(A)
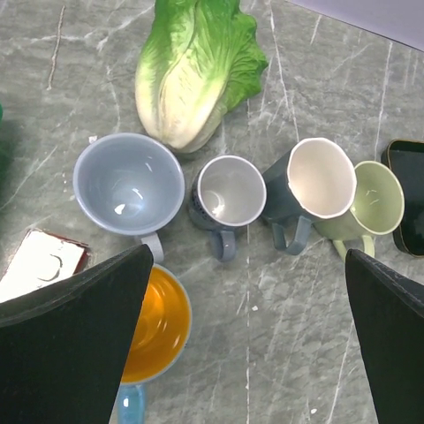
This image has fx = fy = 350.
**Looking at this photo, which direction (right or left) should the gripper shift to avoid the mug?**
Left.

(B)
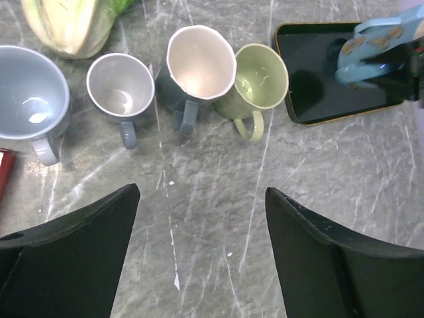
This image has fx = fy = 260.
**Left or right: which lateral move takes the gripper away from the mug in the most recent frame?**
Right.

